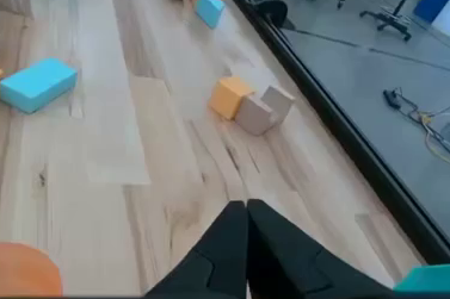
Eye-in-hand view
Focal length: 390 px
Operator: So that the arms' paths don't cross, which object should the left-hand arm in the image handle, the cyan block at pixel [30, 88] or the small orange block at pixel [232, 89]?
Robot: The cyan block
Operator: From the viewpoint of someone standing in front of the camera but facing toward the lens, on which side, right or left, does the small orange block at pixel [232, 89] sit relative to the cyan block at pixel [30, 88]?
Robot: Left
